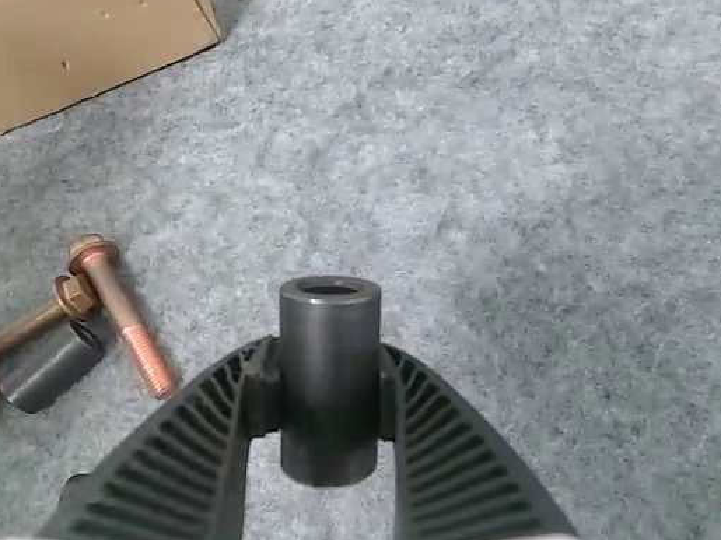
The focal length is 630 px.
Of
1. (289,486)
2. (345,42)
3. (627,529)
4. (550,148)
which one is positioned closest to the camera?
(627,529)

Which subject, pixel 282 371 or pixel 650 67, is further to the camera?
pixel 650 67

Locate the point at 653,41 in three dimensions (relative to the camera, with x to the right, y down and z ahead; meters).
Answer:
(0.117, -0.092, 0.251)

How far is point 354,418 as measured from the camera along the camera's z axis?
122 mm

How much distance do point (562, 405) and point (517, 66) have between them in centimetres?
13.9

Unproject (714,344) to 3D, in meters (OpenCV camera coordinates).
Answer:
(0.114, 0.024, 0.205)

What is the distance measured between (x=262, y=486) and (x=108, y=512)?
0.465 ft

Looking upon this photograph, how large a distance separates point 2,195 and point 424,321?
0.21 meters

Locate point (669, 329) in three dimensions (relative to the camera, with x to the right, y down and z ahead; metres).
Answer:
(0.102, 0.020, 0.210)

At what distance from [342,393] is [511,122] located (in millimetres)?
167

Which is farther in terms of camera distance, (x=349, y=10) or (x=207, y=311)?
(x=349, y=10)

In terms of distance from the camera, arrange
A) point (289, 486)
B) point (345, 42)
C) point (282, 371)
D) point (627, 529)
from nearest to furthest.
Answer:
point (282, 371) < point (627, 529) < point (289, 486) < point (345, 42)

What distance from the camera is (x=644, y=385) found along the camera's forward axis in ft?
0.67

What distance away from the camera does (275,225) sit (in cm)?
25.5

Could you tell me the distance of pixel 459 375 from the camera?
21.9 cm

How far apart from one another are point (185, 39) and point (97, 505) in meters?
0.25

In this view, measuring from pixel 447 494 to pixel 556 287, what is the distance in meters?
0.15

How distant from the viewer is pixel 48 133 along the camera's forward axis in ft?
0.99

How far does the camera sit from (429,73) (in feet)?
0.88

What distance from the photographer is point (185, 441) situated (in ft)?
0.32

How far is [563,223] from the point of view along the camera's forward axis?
0.757 ft

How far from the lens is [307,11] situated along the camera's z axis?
297mm

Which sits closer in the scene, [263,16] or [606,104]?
[606,104]
